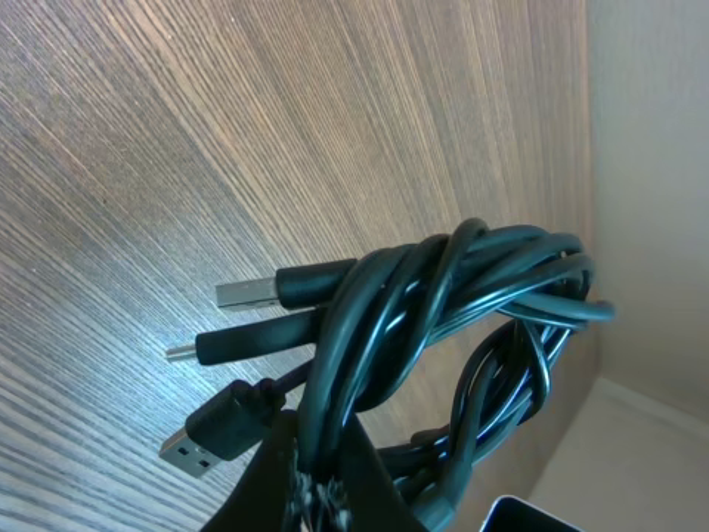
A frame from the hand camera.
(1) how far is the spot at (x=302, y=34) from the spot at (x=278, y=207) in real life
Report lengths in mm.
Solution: approximately 91 mm
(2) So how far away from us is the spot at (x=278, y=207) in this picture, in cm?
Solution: approximately 26.9 cm
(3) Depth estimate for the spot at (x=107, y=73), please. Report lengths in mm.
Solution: approximately 186 mm
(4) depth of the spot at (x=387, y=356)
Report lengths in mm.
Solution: approximately 96 mm
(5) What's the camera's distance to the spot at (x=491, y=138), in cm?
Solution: approximately 40.7 cm
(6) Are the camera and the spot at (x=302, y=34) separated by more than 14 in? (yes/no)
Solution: no
